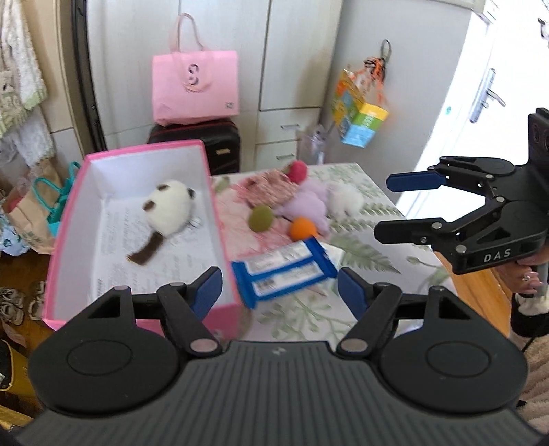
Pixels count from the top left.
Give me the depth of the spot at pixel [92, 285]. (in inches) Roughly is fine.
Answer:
11 in
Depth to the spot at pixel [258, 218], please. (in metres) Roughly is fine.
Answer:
0.40 m
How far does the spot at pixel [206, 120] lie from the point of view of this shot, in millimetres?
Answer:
931 mm
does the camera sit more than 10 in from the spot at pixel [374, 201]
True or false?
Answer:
true
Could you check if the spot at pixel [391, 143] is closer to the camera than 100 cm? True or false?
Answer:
true
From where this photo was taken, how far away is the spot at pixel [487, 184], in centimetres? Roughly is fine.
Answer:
15 cm
